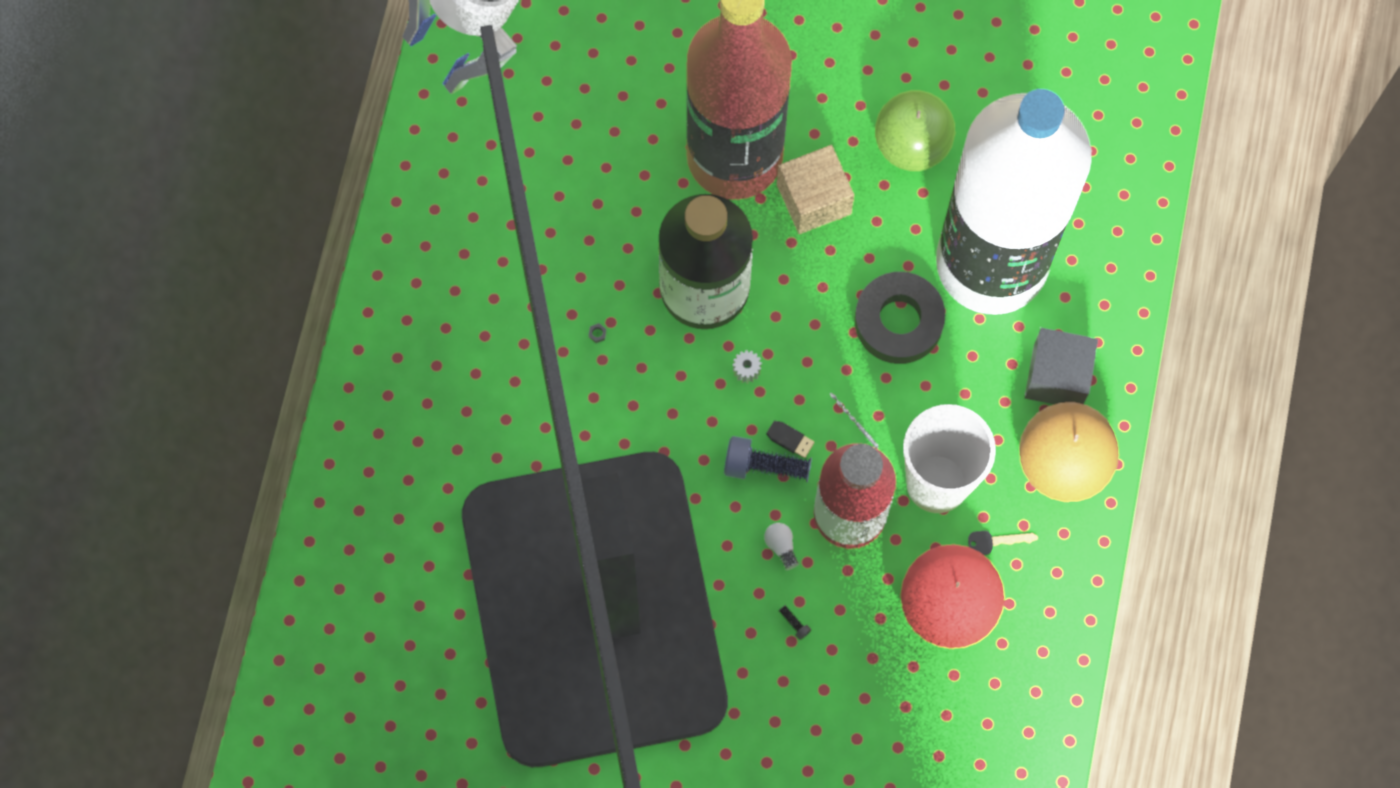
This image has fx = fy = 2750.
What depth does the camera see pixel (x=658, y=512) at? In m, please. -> The estimated depth of pixel (x=658, y=512) from the camera is 2.07 m.
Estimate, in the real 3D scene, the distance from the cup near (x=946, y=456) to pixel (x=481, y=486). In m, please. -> The actual distance between the cup near (x=946, y=456) and pixel (x=481, y=486) is close to 0.35 m.
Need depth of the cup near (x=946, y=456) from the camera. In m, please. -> Looking through the camera, the cup near (x=946, y=456) is about 2.09 m away.
